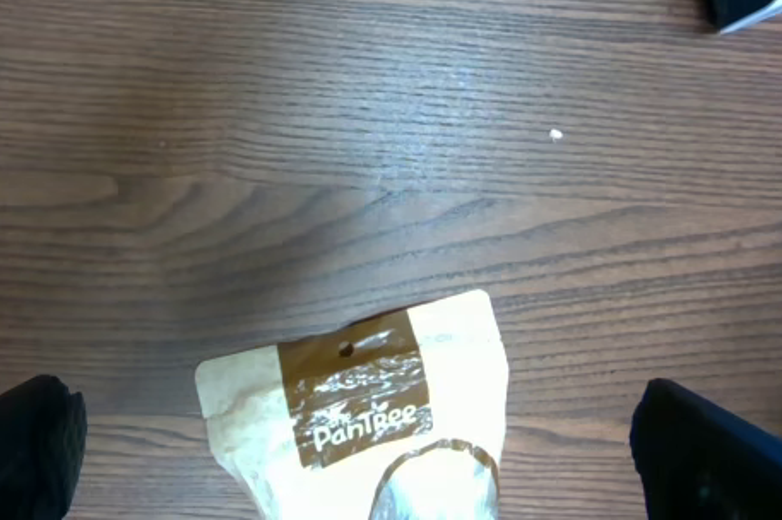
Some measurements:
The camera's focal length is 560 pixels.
gripper aperture needed for the tan label seen at (355, 368)?
A: 4.2 cm B: 6.8 cm
B
What's the distance to the tan label seen at (355, 368) from the camera position?
A: 27.4 cm B: 14.6 cm C: 7.8 cm
A
